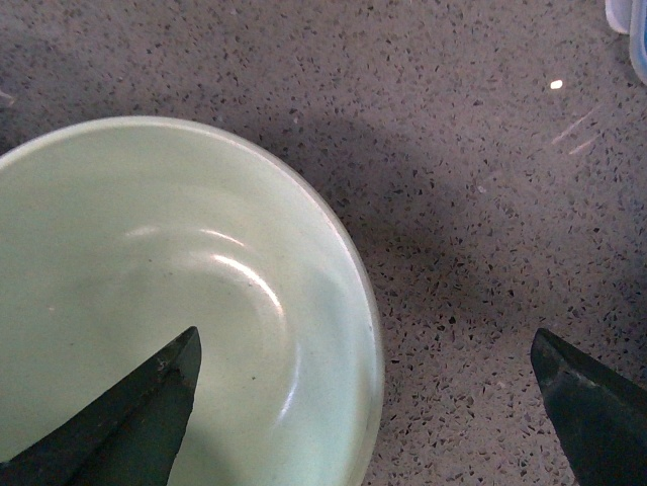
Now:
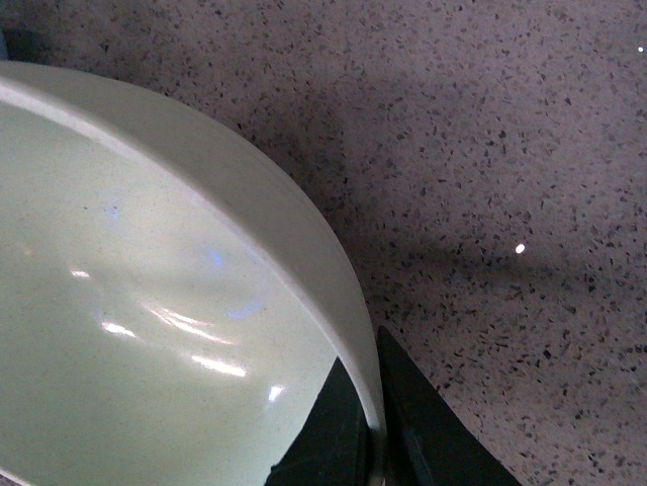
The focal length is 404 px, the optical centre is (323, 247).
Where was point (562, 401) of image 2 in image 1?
out of view
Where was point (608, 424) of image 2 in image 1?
out of view
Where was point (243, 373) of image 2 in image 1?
out of view
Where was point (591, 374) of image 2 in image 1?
out of view
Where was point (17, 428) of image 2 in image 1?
out of view
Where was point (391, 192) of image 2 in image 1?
hidden
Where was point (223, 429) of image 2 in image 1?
out of view
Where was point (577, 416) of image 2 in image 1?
out of view
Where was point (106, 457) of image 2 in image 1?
out of view
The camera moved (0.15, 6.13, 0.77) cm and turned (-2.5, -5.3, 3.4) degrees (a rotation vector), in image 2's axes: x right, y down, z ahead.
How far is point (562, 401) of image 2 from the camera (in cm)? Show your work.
Same point in image 1: out of view, so can't triangulate
Depth ≈ 13.4 cm
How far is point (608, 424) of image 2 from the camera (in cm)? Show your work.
Same point in image 1: out of view, so can't triangulate
Depth ≈ 13.2 cm
